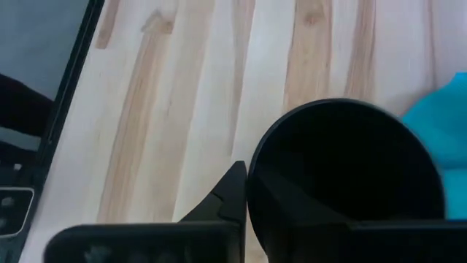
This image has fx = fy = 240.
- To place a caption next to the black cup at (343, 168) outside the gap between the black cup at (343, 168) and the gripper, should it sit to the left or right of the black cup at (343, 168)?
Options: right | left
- right
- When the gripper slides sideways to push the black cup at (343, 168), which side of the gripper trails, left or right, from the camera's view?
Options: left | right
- left
